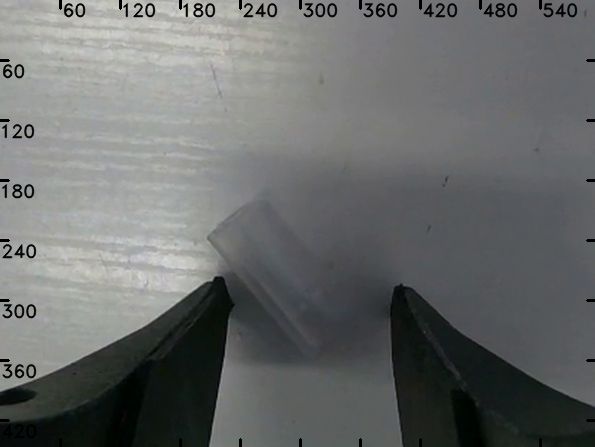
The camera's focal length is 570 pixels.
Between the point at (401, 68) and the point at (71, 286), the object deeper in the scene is the point at (71, 286).
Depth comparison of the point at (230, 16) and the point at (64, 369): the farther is the point at (230, 16).
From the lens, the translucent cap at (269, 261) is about 150mm away.
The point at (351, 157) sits 141mm from the camera.
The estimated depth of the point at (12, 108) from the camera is 144mm.
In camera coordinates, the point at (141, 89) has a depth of 140mm.
